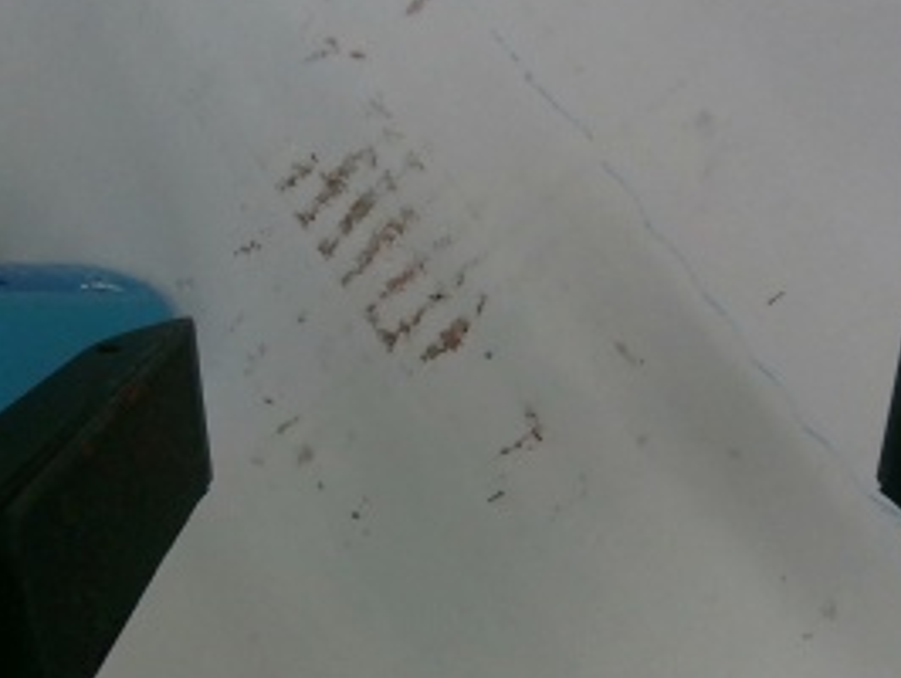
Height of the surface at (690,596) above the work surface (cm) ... 0.0
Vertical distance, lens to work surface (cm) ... 19.5
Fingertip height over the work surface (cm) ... 8.4
